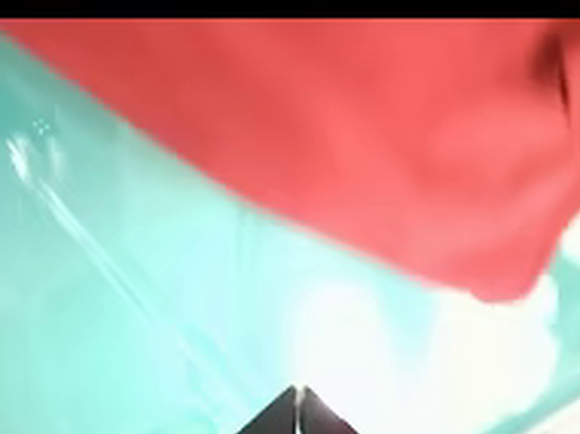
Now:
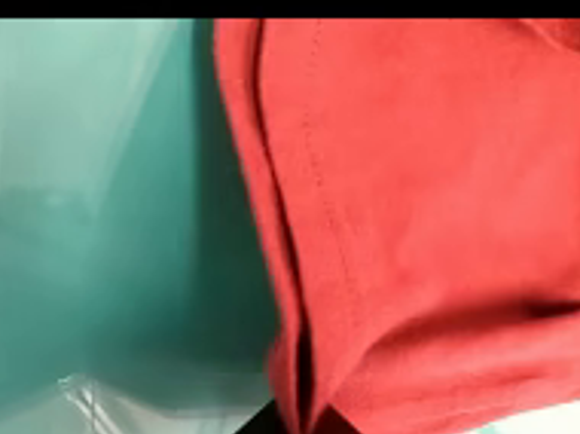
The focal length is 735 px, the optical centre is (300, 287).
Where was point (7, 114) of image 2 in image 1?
out of view
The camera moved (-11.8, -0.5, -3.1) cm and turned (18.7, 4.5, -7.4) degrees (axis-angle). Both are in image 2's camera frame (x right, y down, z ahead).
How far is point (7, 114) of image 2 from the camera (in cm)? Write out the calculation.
Match in image 1: out of view, so can't triangulate
Estimated depth ≈ 13.7 cm
